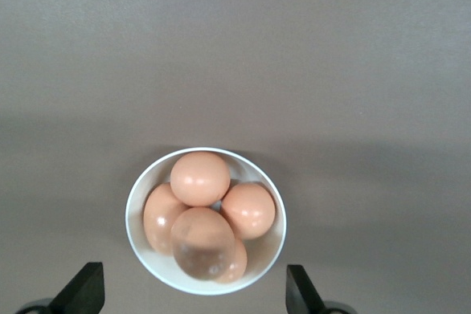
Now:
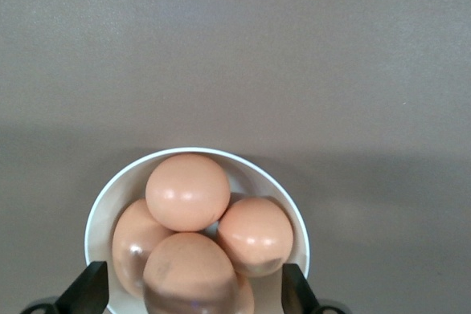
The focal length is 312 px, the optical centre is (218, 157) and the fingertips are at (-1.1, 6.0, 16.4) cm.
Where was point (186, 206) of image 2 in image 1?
[199, 189]
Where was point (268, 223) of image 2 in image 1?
[257, 201]
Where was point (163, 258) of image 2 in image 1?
[185, 223]
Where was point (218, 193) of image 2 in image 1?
[221, 181]
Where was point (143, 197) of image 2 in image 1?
[167, 182]
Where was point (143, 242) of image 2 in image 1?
[168, 214]
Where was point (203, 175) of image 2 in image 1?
[211, 167]
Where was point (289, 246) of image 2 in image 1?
[272, 217]
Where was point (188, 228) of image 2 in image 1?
[200, 204]
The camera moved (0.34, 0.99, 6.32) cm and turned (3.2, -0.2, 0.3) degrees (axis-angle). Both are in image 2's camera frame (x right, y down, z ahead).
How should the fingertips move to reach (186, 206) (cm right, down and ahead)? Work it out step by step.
In image 1: (199, 189)
Lens distortion: small
Corrected for the turn = (199, 189) rotated by (-3.2, 0.2, -0.3) degrees = (200, 207)
Shift in x = 200 - 186 = 14 px
Pixels from centre = 200 - 218 = -18 px
Depth = (focal length × move right - pixels from centre × move ahead) / shift = (312 × 0.34 - (-18) × 6.32) / 14 = (106.08 - (-113.76)) / 14 = 219.84 / 14 = 15.7 cm
Right of the camera = (x - centre x) × depth / focal length = (186 - 218) × 15.7 / 312 = -1.6 cm
Down from the camera = (y - centre y) × depth / focal length = (206 - 157) × 15.7 / 312 = 2.5 cm
From the fingertips = (right, down, depth) - fingertips = (-1.6, 2.5, 15.7) - (-1.1, 6.0, 16.4) = (-0.5, -3.5, -0.7) cm
Between the fingers? no
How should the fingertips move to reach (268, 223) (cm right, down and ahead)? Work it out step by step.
In image 1: (257, 201)
Lens distortion: small
Corrected for the turn = (257, 201) rotated by (-3.2, 0.2, -0.3) degrees = (259, 219)
Shift in x = 259 - 268 = -9 px, too small to triangulate
Depth ≈ 15.9 cm
Right of the camera = (x - centre x) × depth / focal length = (268 - 218) × 15.9 / 312 = 2.5 cm
Down from the camera = (y - centre y) × depth / focal length = (223 - 157) × 15.9 / 312 = 3.4 cm
From the fingertips = (right, down, depth) - fingertips = (2.5, 3.4, 15.9) - (-1.1, 6.0, 16.4) = (3.6, -2.6, -0.5) cm
Between the fingers? no
